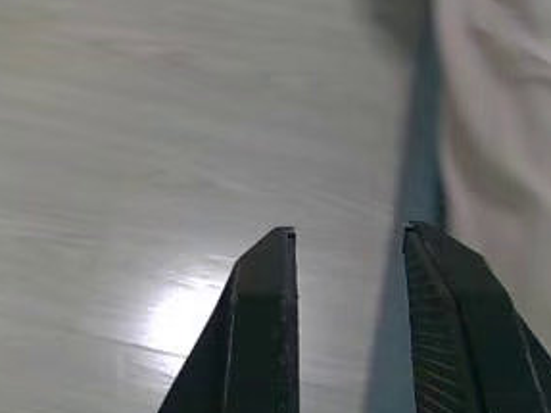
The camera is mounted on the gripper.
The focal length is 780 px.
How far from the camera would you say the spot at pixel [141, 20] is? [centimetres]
89.9 cm.

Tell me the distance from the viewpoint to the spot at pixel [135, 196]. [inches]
32.8 in.

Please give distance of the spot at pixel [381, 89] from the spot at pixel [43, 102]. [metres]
0.378 m.

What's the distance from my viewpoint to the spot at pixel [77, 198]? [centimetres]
83.0 cm.

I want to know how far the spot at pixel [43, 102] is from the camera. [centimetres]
86.1 cm.

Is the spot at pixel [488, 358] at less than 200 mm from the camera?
Yes.

